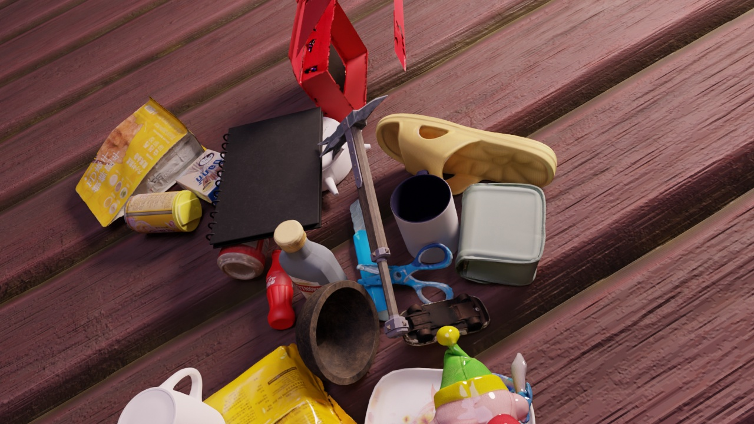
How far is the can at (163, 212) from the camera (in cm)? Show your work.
Edges: (124, 213), (202, 210)
True size across the line of sight ≈ 12.8 cm
Size in pixels = √((202 − 124)² + (213 − 210)²) = 78 px
Focal length ≈ 540 px
Distance from the camera = focal length × true size / size in pixels = 540 × 12.8 / 78 = 88.6 cm
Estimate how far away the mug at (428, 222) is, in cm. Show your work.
Edges: (408, 178), (441, 260)
True size across the line of sight ≈ 12.0 cm
Size in pixels = √((441 − 408)² + (260 − 178)²) = 88 px
Distance from the camera = focal length × true size / size in pixels = 540 × 12.0 / 88 = 73.6 cm
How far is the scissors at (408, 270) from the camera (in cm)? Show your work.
Edges: (359, 281), (452, 259)
True size across the line of sight ≈ 12.4 cm
Size in pixels = √((452 − 359)² + (281 − 259)²) = 96 px
Distance from the camera = focal length × true size / size in pixels = 540 × 12.4 / 96 = 69.8 cm
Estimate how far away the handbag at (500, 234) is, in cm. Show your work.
Edges: (501, 183), (502, 284)
True size across the line of sight ≈ 13.0 cm
Size in pixels = √((502 − 501)² + (284 − 183)²) = 101 px
Distance from the camera = focal length × true size / size in pixels = 540 × 13.0 / 101 = 69.5 cm
